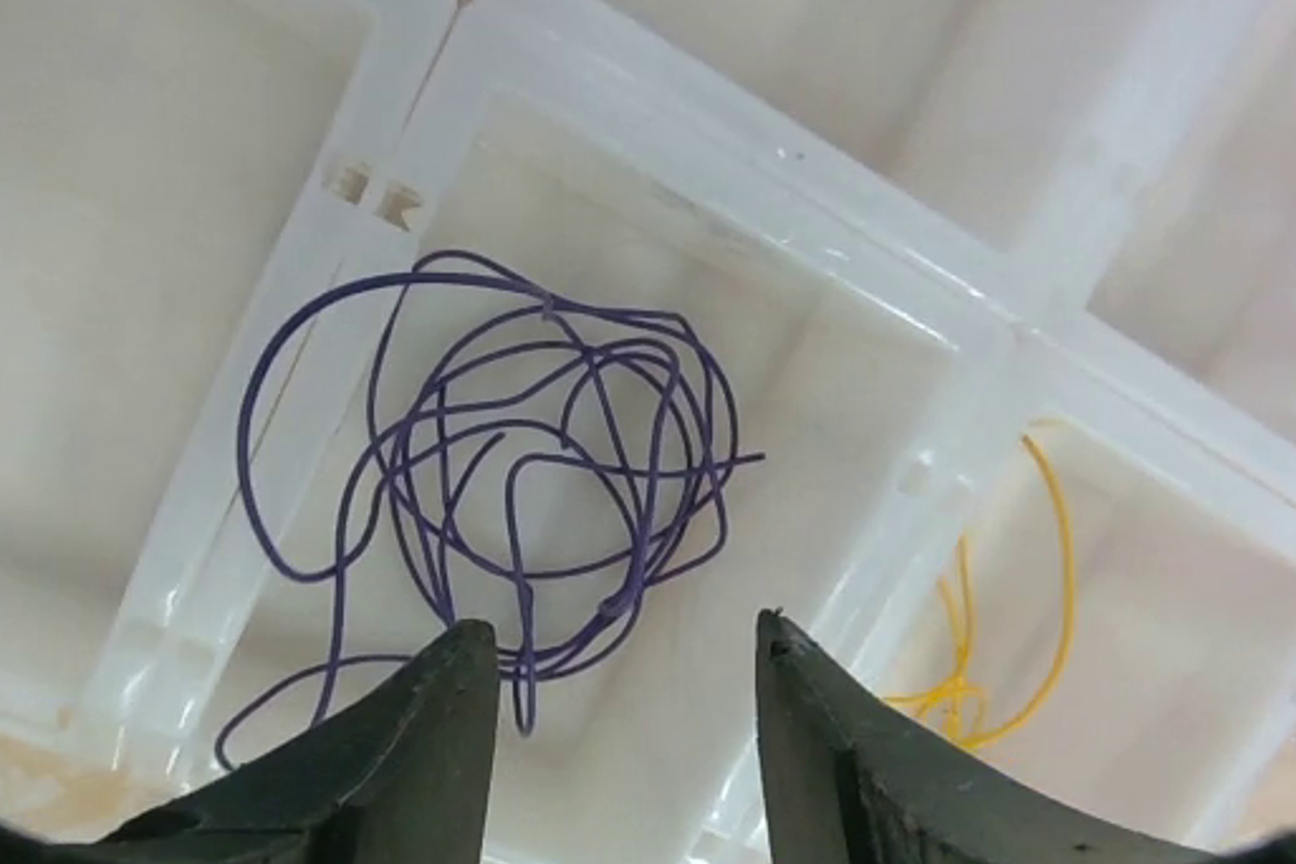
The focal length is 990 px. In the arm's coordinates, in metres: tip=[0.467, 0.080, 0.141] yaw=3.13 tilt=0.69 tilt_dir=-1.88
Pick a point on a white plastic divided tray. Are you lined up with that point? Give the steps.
White plastic divided tray: at (102, 137)
Going straight down, the gripper lands at: (523, 496)
Error right in the picture ~ -0.093 m
Error up in the picture ~ 0.088 m
Picture right, in the arm's axes = (cos(yaw), sin(yaw)) = (cos(3.13), sin(3.13)) = (-1.000, 0.012)
Picture up, in the arm's axes = (-sin(yaw), cos(yaw)) = (-0.012, -1.000)
Move = error right * picture right + error up * picture up = -0.093 * (-1.000, 0.012) + 0.088 * (-0.012, -1.000) = (0.092, -0.089) m
New position = tip + move = (0.467, 0.080) + (0.092, -0.089) = (0.559, -0.009) m
Distance to move = sqrt(0.092**2 + (-0.089)**2) = 0.128 m
Lined up (within 0.02 m)? 0.128 >= 0.02, so no
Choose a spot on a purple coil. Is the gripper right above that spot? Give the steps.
Purple coil: at (663, 471)
Going straight down, the gripper lands at: (523, 496)
Error right in the picture ~ 0.037 m
Error up in the picture ~ 0.006 m
Picture right, in the arm's axes = (cos(yaw), sin(yaw)) = (cos(3.13), sin(3.13)) = (-1.000, 0.012)
Picture up, in the arm's axes = (-sin(yaw), cos(yaw)) = (-0.012, -1.000)
Move = error right * picture right + error up * picture up = 0.037 * (-1.000, 0.012) + 0.006 * (-0.012, -1.000) = (-0.037, -0.006) m
New position = tip + move = (0.467, 0.080) + (-0.037, -0.006) = (0.430, 0.074) m
Distance to move = sqrt((-0.037)**2 + (-0.006)**2) = 0.037 m
Lined up (within 0.02 m)? 0.037 >= 0.02, so no
